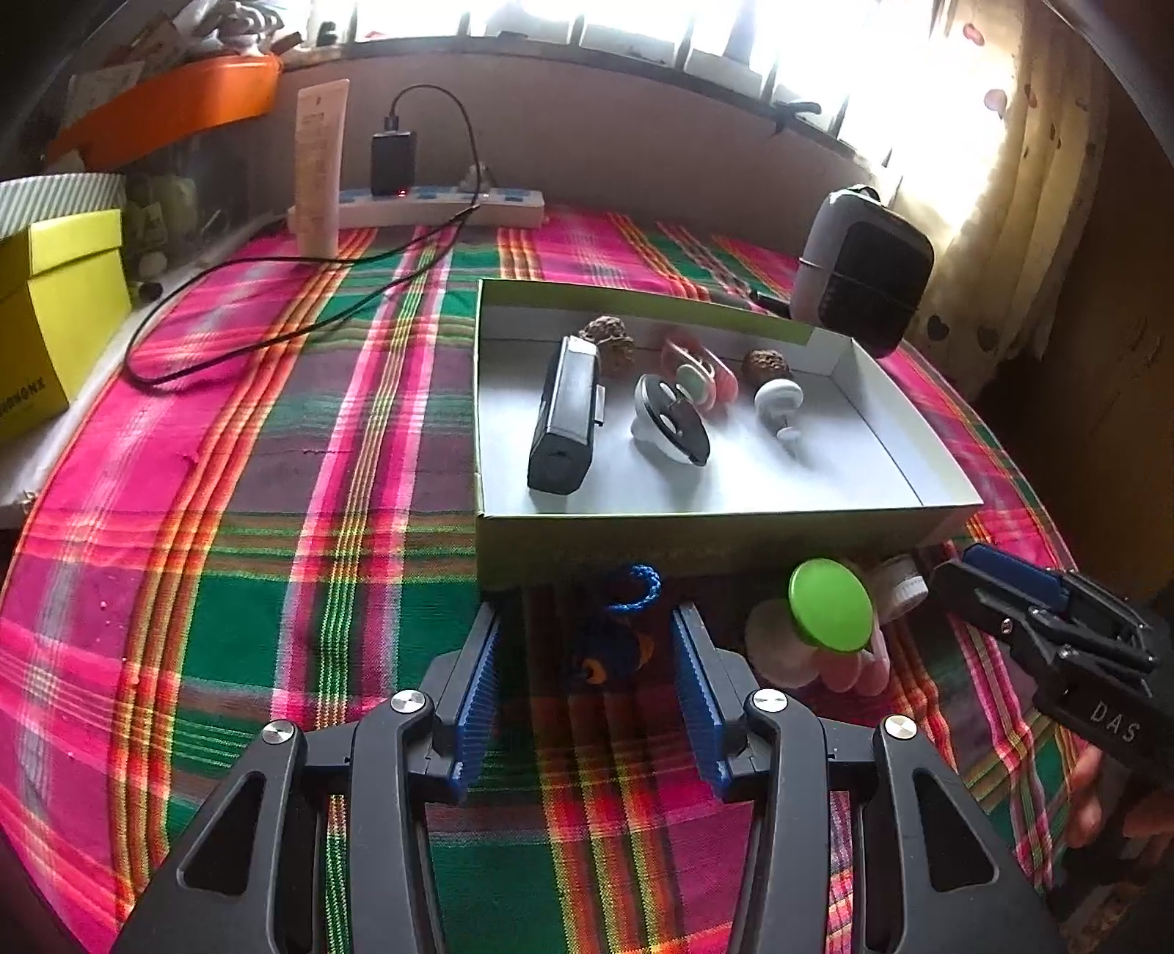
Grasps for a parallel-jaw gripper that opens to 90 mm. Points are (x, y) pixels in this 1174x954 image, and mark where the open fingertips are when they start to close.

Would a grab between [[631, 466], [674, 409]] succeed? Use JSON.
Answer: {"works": true}

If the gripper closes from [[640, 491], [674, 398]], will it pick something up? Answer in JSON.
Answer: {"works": true}

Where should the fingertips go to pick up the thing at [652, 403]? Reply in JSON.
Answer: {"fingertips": [[629, 396], [690, 499]]}

